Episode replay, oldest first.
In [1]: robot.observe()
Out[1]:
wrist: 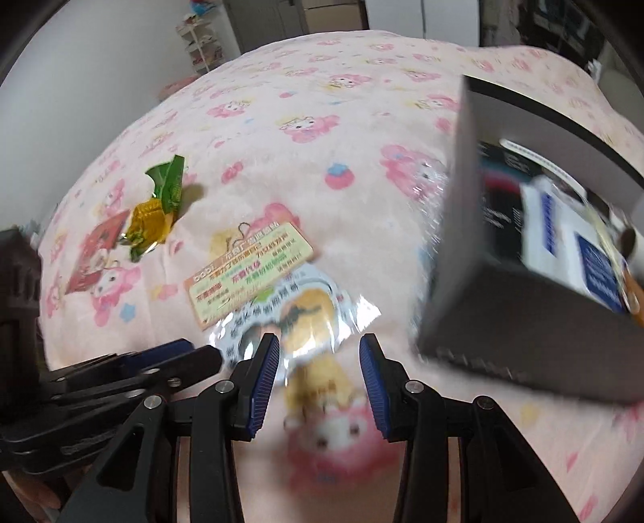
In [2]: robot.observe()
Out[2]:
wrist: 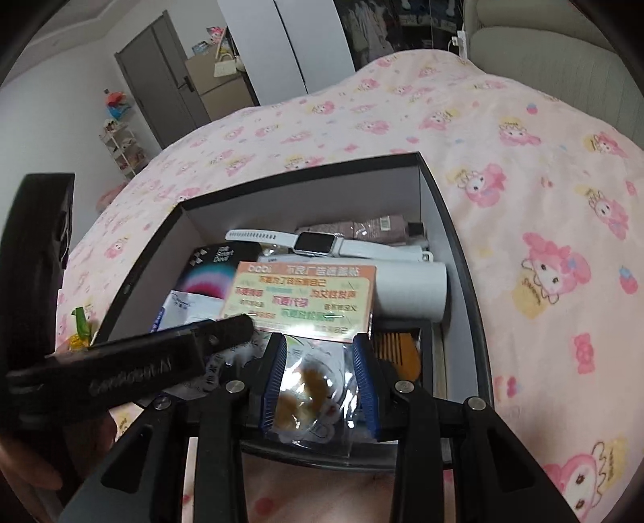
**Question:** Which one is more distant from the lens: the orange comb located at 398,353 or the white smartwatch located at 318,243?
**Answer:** white smartwatch

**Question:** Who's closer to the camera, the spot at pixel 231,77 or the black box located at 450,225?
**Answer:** black box located at 450,225

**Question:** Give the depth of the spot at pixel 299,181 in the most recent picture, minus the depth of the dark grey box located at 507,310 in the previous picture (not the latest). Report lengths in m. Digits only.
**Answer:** 0.171

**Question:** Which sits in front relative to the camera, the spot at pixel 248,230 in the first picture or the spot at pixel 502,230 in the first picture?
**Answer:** spot at pixel 502,230 in the first picture

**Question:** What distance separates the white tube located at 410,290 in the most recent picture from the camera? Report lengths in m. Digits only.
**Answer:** 0.149

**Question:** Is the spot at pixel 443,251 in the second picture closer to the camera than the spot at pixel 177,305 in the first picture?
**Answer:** Yep.

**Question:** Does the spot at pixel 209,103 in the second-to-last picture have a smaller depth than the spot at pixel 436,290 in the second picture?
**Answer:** Nope.

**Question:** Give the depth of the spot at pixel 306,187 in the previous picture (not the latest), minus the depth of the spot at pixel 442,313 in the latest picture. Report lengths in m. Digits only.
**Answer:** 0.079

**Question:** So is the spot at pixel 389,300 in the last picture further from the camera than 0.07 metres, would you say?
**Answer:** Yep.

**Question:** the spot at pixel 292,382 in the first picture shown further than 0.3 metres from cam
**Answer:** Nope.

